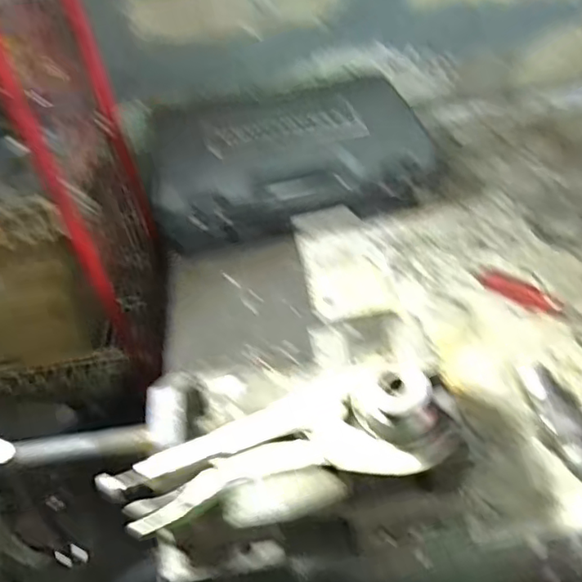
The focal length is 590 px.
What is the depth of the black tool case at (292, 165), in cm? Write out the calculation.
Edge pixels: (150, 189), (426, 130)
True span ≈ 39.6 cm
Span in the image = √((426 - 150)² + (189 - 130)²) = 282 px
Depth = focal length · true span / span in the image = 590 · 39.6 / 282 = 82.9 cm
